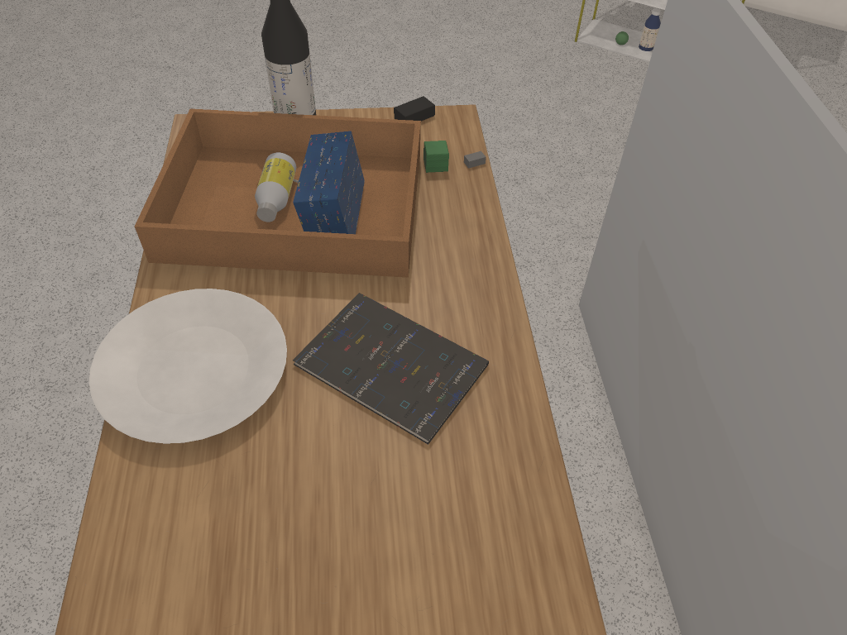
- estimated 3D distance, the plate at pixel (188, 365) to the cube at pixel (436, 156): 55 centimetres
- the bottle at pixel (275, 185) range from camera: 112 centimetres
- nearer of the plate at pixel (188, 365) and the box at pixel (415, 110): the plate
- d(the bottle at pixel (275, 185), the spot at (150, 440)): 46 centimetres
